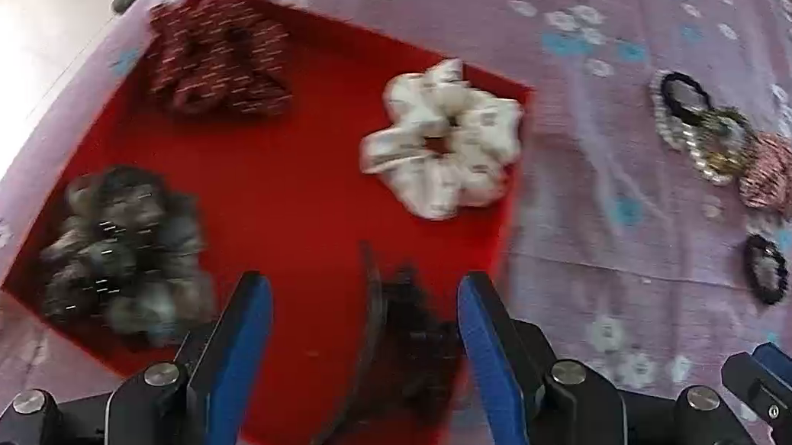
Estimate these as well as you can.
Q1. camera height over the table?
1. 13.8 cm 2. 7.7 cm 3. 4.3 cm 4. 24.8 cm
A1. 4

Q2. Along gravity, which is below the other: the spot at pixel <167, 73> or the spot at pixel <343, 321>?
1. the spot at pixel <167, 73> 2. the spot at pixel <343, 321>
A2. 2

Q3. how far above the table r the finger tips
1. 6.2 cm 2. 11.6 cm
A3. 2

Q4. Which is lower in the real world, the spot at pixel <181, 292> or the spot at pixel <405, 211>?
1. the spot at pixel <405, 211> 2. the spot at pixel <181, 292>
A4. 1

